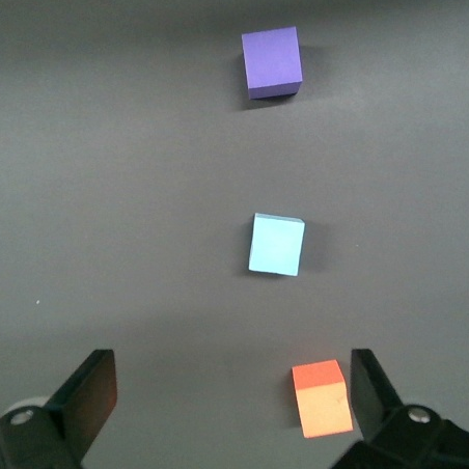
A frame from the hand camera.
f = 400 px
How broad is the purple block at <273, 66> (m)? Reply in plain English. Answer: To fit around the purple block at <273, 66>, the fingers should spread 0.060 meters.
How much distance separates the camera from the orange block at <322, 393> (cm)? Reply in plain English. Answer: The orange block at <322, 393> has a depth from the camera of 48.0 centimeters.
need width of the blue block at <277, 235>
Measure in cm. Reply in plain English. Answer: The physical width of the blue block at <277, 235> comes out to 6.1 centimeters.
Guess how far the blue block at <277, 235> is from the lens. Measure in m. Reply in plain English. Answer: The estimated depth of the blue block at <277, 235> from the camera is 0.488 meters.
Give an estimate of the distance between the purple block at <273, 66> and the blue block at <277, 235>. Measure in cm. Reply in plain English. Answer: The 3D distance between the purple block at <273, 66> and the blue block at <277, 235> comes to 19.4 centimeters.
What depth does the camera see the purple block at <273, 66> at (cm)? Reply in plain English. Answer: In this image, the depth of the purple block at <273, 66> is roughly 44.9 centimeters.
